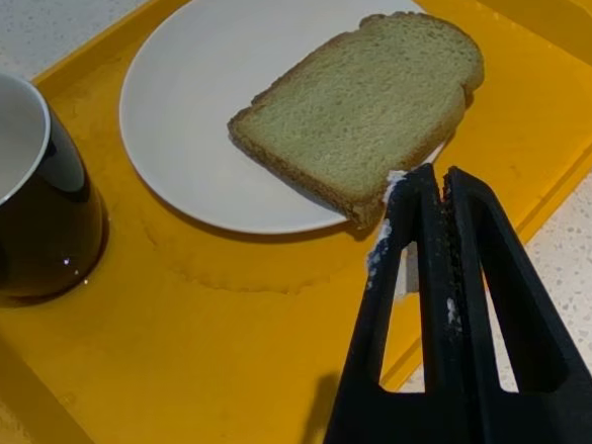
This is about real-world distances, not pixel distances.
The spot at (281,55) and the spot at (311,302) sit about 17.2 centimetres from each other.
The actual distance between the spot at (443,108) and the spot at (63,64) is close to 25.1 centimetres.
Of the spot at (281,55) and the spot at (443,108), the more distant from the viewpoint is the spot at (281,55).
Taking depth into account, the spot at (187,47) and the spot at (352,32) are 10.8 centimetres apart.
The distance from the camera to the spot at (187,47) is 43.4 centimetres.
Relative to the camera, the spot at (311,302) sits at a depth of 34.7 centimetres.
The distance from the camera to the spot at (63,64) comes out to 44.5 centimetres.
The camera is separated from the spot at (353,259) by 35.6 centimetres.
